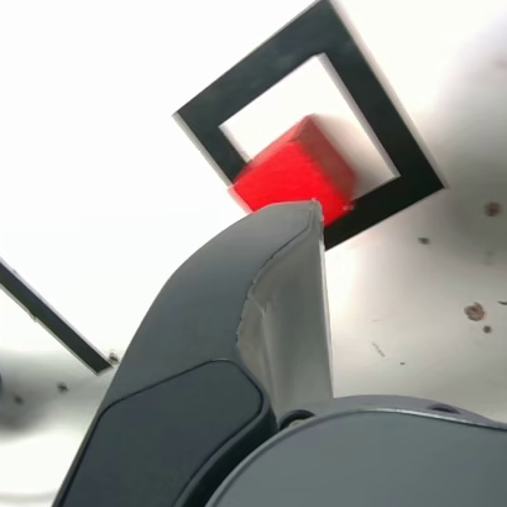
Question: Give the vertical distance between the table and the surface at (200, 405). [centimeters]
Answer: 18.7 centimetres

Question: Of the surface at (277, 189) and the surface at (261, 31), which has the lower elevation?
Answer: the surface at (261, 31)

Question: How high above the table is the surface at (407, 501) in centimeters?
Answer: 20.0 centimetres

